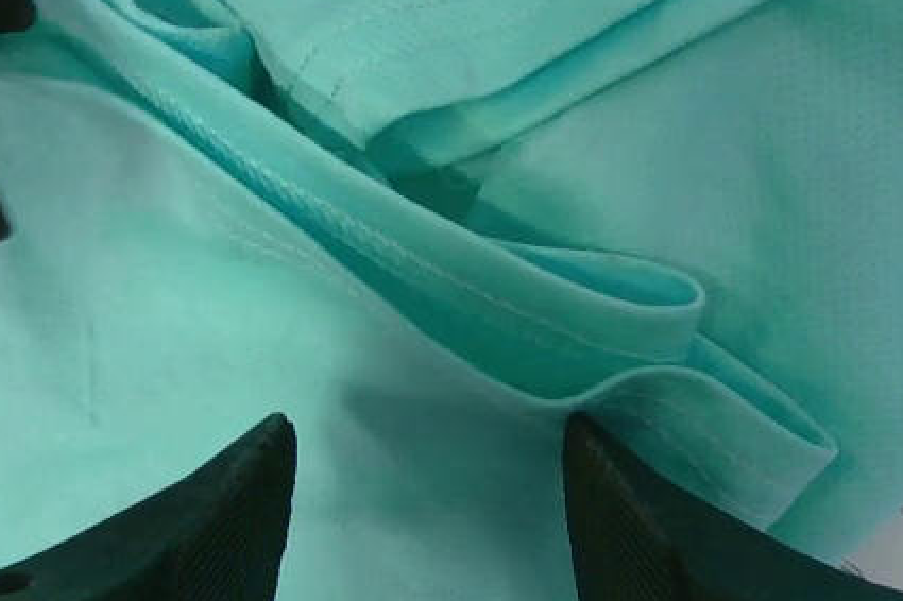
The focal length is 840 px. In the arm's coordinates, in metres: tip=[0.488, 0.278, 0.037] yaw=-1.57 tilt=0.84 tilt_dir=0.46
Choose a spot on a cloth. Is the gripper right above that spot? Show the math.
Cloth: pixel (213, 266)
Going straight down, the gripper lands at: (444, 421)
Offset right in the picture ≈ -0.050 m
Offset up in the picture ≈ 0.028 m
Picture right, in the arm's axes = (cos(yaw), sin(yaw)) = (cos(-1.57), sin(-1.57)) = (0.001, -1.000)
Picture up, in the arm's axes = (-sin(yaw), cos(yaw)) = (1.000, 0.001)
Move = offset right × picture right + offset up × picture up = -0.050 × (0.001, -1.000) + 0.028 × (1.000, 0.001) = (0.028, 0.050) m
Target = tip + move = (0.488, 0.278) + (0.028, 0.050) = (0.516, 0.328) m
Distance to move = √(0.028² + 0.050²) = 0.057 m
Lined up (within 0.02 m)? 0.057 ≥ 0.02, so no
